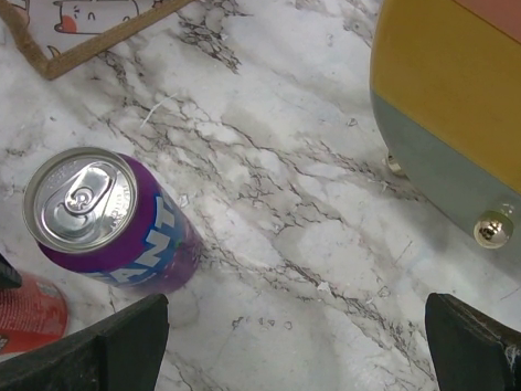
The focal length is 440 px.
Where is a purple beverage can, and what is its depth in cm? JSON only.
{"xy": [99, 213], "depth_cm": 20.4}
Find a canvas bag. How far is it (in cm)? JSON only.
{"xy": [63, 22], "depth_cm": 33.2}
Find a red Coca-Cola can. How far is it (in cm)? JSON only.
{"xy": [7, 323], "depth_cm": 23.0}
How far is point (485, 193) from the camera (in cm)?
25.4
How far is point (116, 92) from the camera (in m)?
0.345
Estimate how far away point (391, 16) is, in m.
0.192
